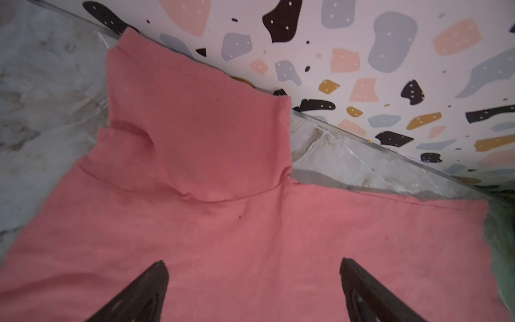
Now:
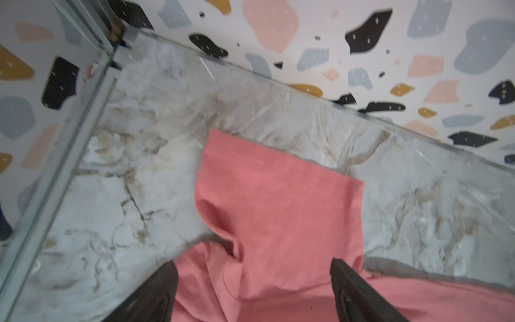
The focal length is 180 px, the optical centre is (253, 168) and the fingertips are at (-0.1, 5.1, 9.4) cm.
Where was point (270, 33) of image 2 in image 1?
[181, 9]
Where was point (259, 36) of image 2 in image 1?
[170, 12]
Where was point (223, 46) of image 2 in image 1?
[129, 22]
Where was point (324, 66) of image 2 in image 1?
[249, 55]
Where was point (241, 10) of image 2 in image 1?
out of view
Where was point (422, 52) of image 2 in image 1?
[339, 46]
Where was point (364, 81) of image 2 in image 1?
[292, 76]
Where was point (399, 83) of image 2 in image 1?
[325, 79]
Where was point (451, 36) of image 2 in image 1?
[360, 29]
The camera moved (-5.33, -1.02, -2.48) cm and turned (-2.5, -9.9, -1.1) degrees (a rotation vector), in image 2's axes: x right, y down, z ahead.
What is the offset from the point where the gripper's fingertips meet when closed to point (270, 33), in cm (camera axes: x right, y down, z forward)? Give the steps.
Same point in image 1: (181, 9)
Lens distortion: small
Corrected for the turn = (181, 9) rotated by (2.5, 9.9, 1.1) degrees = (216, 2)
Parallax in x = 216 - 270 = -54 px
Pixels from centre = 216 - 253 = -37 px
Depth = (focal length × move right - pixels from centre × move ahead) / parallax = (180 × (-5.33) - (-37) × (-2.48)) / (-54) = (-959.4 - 91.76) / (-54) = -1051.16 / (-54) = 19.5 cm
Right of the camera ≈ 1.8 cm
Down from the camera ≈ -13.7 cm
Offset = (right, down, depth) - fingertips = (1.8, -13.7, 19.5) - (-0.1, 5.1, 9.4) = (1.9, -18.8, 10.1) cm
Would the fingertips close on that exact spot? no
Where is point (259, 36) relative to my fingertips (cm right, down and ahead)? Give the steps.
Same point in image 1: (170, 12)
Lens distortion: small
Corrected for the turn = (170, 12) rotated by (2.5, 9.9, 1.1) degrees = (206, 7)
Parallax in x = 206 - 259 = -53 px
Pixels from centre = 206 - 253 = -47 px
Depth = (focal length × move right - pixels from centre × move ahead) / parallax = (180 × (-5.33) - (-47) × (-2.48)) / (-53) = (-959.4 - 116.56) / (-53) = -1075.96 / (-53) = 20.3 cm
Right of the camera ≈ 0.7 cm
Down from the camera ≈ -13.8 cm
Offset = (right, down, depth) - fingertips = (0.7, -13.8, 20.3) - (-0.1, 5.1, 9.4) = (0.8, -18.9, 10.9) cm
Would the fingertips close on that exact spot? no
